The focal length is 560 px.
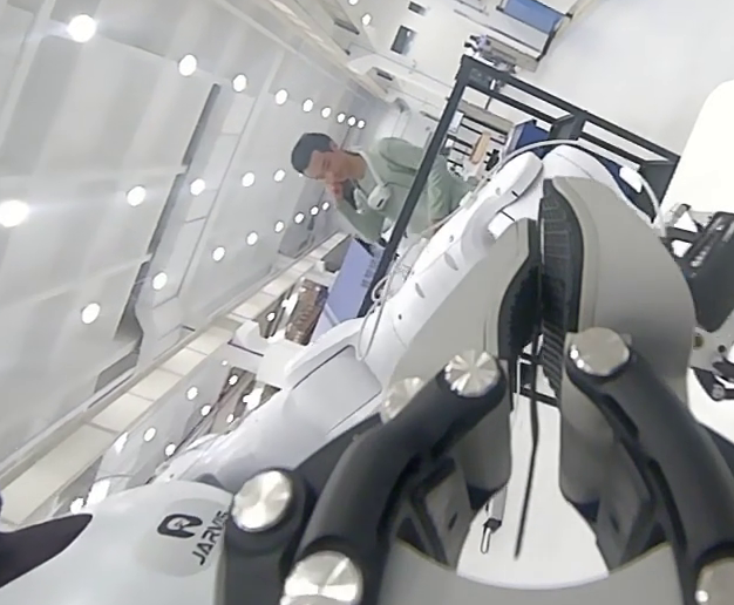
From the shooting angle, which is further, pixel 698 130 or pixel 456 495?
pixel 698 130

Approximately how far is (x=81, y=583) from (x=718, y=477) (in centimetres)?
54.6

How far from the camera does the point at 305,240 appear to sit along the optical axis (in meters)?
7.053

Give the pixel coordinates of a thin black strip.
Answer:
(528,468)

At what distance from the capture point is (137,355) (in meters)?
6.538

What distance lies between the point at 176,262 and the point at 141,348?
0.938m

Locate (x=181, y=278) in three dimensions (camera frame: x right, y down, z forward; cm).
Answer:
(-190.1, -27.5, 671.8)

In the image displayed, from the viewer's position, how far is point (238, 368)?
6749 mm

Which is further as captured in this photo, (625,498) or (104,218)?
(104,218)

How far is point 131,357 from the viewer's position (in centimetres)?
648.2

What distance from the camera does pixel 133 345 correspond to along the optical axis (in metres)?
6.498

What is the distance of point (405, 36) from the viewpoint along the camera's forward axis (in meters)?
5.926

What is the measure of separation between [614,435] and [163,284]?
22.224ft

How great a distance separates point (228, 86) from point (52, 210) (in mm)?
2217

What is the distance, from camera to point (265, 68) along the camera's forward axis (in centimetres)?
637.6

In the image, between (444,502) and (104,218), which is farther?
(104,218)

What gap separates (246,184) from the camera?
6.762 meters

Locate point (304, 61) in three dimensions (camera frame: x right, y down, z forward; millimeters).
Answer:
(-695, -2765, 6548)
